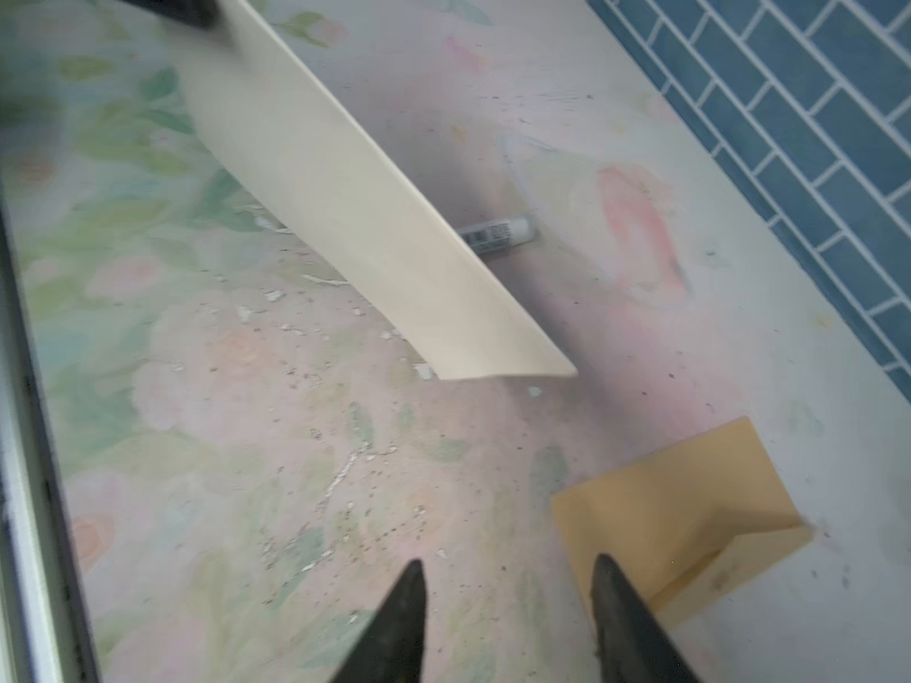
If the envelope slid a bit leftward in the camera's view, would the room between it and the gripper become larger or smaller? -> smaller
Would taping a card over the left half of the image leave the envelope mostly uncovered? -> yes
